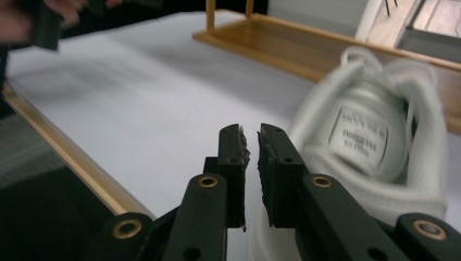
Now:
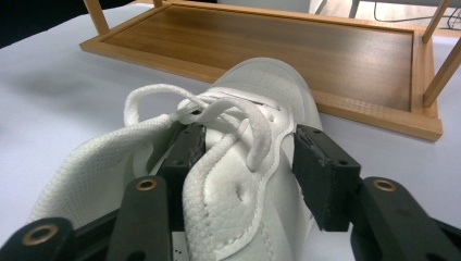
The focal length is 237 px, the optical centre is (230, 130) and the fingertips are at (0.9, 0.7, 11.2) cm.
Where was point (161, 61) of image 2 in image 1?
[264, 57]
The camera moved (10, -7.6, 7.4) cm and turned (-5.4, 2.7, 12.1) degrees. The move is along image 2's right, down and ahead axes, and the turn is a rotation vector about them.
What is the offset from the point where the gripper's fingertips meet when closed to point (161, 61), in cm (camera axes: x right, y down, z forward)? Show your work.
Match in image 1: (264, 57)
Lens distortion: small
With the camera's turn undone = (264, 57) rotated by (5.4, -2.7, -12.1) degrees = (235, 28)
Disparity in x = 235 − 161 = 74 px
Pixels from centre = 235 − 230 = 5 px
Depth = (focal length × move right − pixels from centre × move ahead) ÷ disparity = (237 × 10 − 5 × 7.4) ÷ 74 = (2370 − 37) ÷ 74 = 2333 ÷ 74 = 31.5 cm
Right of the camera = (x − centre x) × depth ÷ focal length = (161 − 230) × 31.5 ÷ 237 = -9.2 cm
Down from the camera = (y − centre y) × depth ÷ focal length = (61 − 130) × 31.5 ÷ 237 = -9.2 cm
Offset = (right, down, depth) − fingertips = (-9.2, -9.2, 31.5) − (0.9, 0.7, 11.2) = (-10.1, -9.9, 20.3) cm
Between the fingers? no
